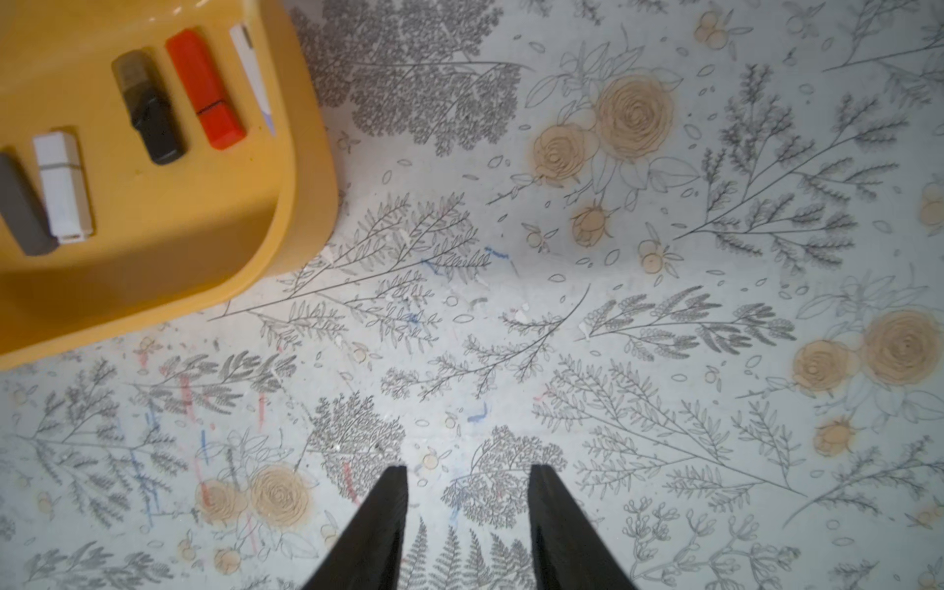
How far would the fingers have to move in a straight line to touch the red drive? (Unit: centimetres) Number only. 23.0
